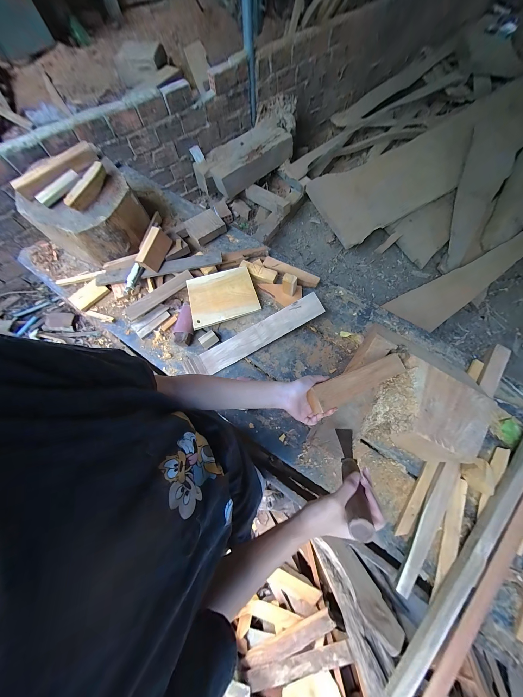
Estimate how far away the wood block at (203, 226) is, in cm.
92.6
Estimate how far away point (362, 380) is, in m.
0.482
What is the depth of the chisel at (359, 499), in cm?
40.1
